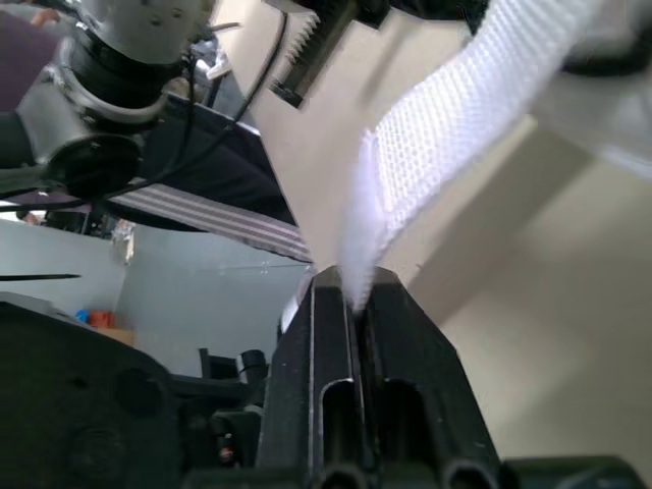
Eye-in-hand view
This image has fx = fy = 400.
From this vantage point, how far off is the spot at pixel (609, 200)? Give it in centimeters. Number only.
10.0
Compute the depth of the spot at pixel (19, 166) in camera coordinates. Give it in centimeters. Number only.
23.9
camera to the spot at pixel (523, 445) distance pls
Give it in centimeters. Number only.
10.4
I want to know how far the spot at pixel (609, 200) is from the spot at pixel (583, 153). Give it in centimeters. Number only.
1.6
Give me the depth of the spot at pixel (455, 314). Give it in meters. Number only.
0.129
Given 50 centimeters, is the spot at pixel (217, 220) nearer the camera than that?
Nope.
